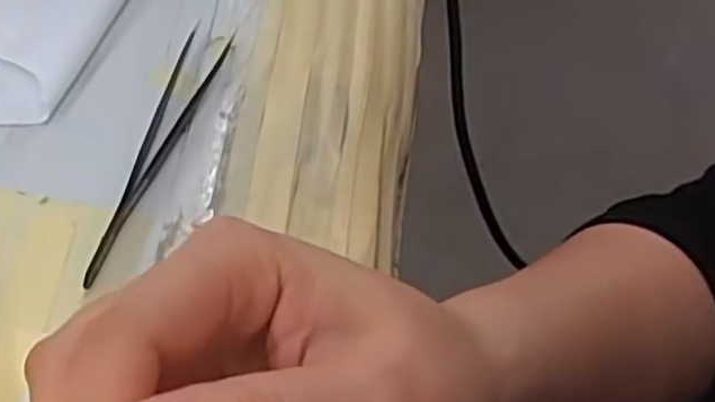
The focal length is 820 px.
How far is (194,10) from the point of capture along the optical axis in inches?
13.22

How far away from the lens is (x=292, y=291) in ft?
0.596

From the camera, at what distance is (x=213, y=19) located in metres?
0.336

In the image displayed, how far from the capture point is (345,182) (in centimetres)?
30.0

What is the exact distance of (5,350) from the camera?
22.9cm

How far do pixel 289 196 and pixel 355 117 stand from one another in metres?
0.046

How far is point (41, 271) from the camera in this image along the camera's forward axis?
0.249 metres

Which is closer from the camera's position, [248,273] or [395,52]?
[248,273]

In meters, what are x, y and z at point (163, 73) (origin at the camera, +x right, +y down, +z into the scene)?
(-0.074, -0.049, 0.307)

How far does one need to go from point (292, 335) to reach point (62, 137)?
0.485 feet

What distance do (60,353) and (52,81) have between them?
154 mm

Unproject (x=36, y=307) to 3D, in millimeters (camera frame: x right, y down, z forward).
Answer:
(-100, 34, 241)

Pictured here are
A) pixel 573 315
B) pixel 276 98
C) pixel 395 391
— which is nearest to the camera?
pixel 395 391

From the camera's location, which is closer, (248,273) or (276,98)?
(248,273)

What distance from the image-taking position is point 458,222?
52.06 inches

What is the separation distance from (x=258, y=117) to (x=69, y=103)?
71 mm

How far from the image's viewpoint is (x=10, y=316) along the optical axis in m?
0.236

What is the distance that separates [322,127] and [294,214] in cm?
4.0

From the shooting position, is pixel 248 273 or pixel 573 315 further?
pixel 573 315

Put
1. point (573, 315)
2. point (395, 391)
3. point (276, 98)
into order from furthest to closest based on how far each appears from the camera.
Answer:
point (276, 98) → point (573, 315) → point (395, 391)

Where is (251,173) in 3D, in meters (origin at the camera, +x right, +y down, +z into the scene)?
(-0.038, -0.010, 0.291)

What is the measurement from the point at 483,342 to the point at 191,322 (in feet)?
0.280

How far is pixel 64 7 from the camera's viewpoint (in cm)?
31.3
